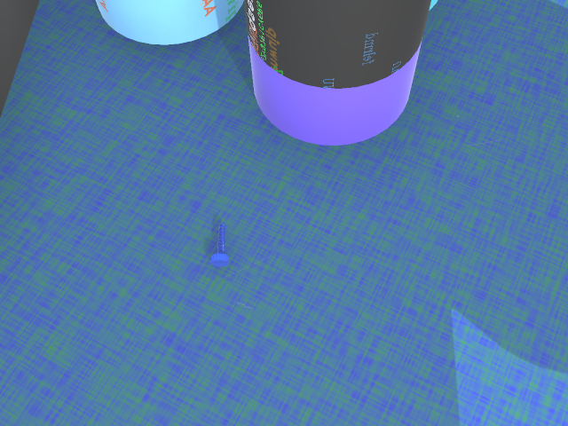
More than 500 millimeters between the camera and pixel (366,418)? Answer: Nope
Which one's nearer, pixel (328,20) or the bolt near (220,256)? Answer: Pixel (328,20) sits closer.
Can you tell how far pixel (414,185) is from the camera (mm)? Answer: 274 millimeters from the camera.
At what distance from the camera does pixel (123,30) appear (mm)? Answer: It's about 309 millimeters away.
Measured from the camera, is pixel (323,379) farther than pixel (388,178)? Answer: Nope
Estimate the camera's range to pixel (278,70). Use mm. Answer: Approximately 253 millimeters.
